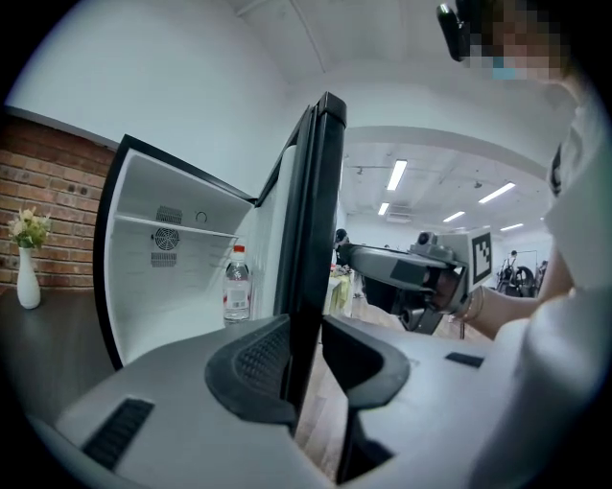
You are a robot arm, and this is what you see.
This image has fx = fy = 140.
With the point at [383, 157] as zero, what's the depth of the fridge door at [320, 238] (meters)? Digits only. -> -2.534
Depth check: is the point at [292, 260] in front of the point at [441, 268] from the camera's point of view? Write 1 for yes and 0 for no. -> 1
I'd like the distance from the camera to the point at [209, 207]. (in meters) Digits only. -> 0.512
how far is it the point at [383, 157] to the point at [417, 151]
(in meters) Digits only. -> 0.735
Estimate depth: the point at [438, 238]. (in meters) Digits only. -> 0.161
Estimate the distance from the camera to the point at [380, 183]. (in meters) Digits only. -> 3.692
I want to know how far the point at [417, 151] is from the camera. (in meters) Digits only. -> 2.175
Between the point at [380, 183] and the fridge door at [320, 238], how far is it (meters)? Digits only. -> 4.517
